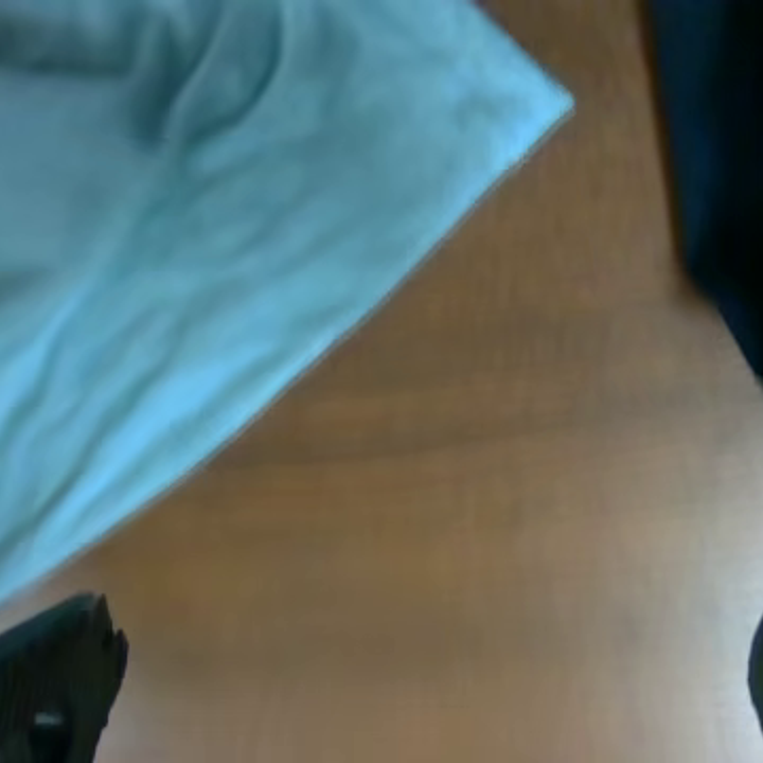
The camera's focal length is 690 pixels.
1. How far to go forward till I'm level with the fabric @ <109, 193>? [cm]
Approximately 13.0 centimetres.
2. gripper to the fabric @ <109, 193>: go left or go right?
Left.
